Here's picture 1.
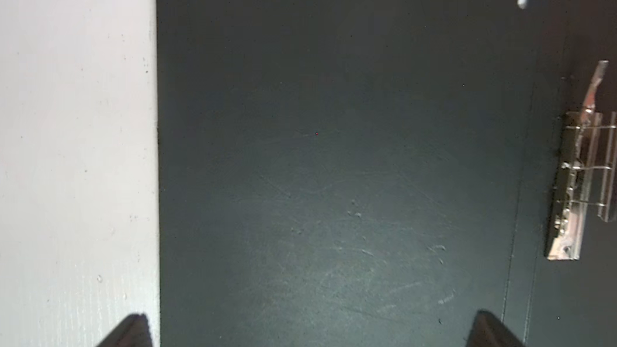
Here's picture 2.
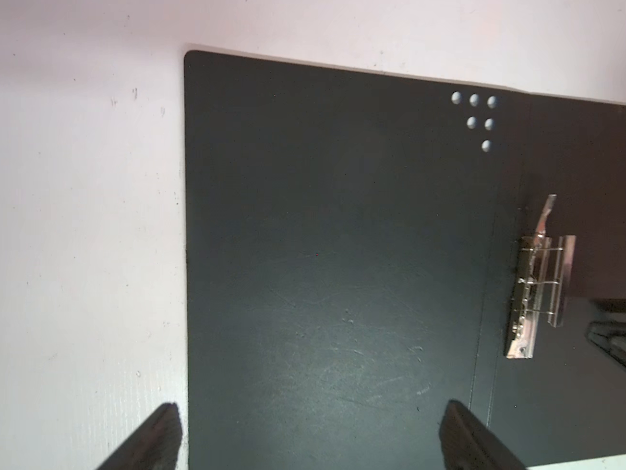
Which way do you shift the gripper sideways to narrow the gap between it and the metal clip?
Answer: right
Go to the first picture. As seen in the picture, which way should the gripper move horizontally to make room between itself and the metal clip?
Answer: left
